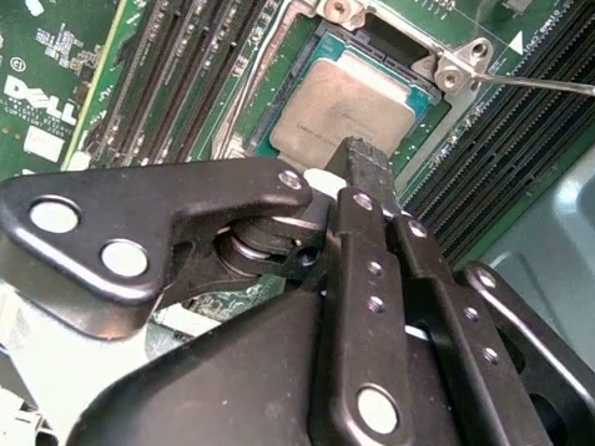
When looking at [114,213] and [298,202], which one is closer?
[114,213]

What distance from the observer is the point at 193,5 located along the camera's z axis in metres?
0.160

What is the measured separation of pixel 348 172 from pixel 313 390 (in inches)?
3.23

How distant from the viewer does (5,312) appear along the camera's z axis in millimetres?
72

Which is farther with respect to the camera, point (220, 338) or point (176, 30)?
point (176, 30)

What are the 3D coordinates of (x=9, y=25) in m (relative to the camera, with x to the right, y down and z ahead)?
(-0.098, -0.068, 0.169)

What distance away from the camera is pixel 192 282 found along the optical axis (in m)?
0.106

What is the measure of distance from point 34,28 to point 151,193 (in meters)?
0.122

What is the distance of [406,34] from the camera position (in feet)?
0.533

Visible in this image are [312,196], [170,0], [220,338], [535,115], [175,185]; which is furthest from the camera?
[535,115]

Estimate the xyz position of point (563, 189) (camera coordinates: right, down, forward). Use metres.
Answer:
(0.109, -0.013, 0.197)

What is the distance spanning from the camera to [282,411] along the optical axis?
0.065 metres

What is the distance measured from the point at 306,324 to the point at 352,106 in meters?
0.110

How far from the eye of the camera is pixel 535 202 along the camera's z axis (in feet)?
0.675

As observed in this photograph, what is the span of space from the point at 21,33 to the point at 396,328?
6.48 inches

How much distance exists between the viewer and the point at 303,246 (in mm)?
114

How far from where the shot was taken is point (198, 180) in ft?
0.319

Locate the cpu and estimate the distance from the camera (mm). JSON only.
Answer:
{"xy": [336, 116], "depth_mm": 175}
